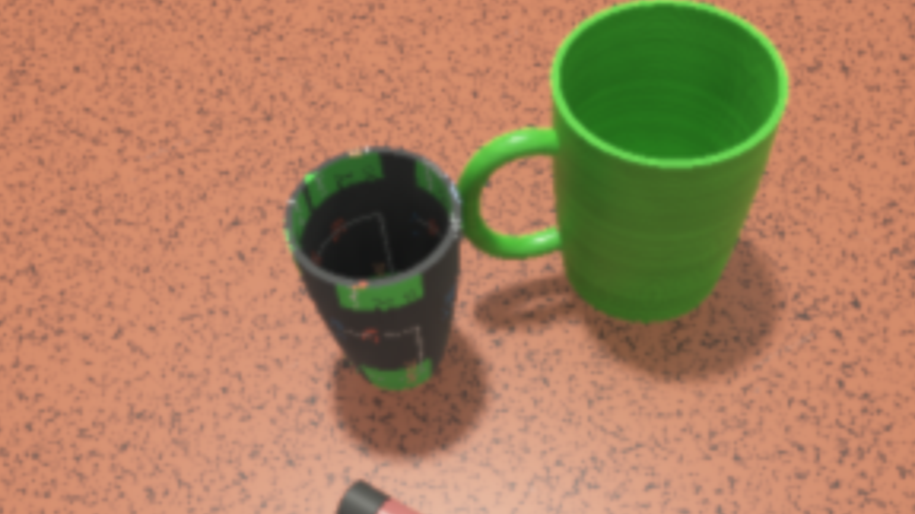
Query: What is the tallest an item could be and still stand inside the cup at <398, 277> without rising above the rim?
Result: About 0.084 metres
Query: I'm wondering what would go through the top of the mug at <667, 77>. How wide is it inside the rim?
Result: About 0.074 metres
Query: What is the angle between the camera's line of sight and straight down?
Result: About 35°
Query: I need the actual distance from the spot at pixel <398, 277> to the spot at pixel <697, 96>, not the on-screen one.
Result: About 0.151 metres
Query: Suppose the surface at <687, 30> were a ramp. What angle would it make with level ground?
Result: About 89°
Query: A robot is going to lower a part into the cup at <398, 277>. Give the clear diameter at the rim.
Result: About 0.055 metres
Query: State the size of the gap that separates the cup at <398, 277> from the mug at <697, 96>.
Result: About 0.007 metres
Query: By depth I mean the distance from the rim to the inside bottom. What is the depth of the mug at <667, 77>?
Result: About 0.101 metres
